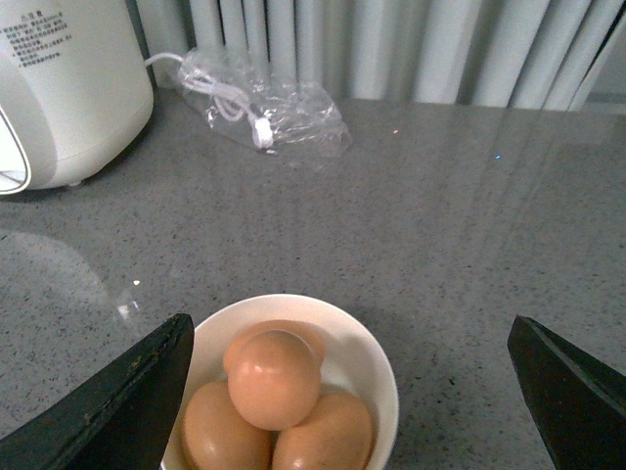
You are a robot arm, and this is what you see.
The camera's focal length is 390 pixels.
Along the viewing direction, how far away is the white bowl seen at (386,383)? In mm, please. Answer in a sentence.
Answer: The white bowl seen at (386,383) appears at a camera distance of 197 millimeters.
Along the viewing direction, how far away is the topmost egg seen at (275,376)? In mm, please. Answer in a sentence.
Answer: The topmost egg seen at (275,376) appears at a camera distance of 164 millimeters.
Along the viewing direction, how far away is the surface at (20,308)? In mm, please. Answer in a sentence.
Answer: The surface at (20,308) appears at a camera distance of 280 millimeters.
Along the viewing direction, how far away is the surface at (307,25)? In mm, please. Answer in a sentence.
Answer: The surface at (307,25) appears at a camera distance of 482 millimeters.
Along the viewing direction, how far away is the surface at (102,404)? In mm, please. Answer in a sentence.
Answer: The surface at (102,404) appears at a camera distance of 66 millimeters.
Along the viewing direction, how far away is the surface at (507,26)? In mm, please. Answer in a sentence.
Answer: The surface at (507,26) appears at a camera distance of 476 millimeters.
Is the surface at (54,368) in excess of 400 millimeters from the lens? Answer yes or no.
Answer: no
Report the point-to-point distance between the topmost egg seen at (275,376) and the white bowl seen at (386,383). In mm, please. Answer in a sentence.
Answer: The topmost egg seen at (275,376) and the white bowl seen at (386,383) sit about 64 millimeters from each other.
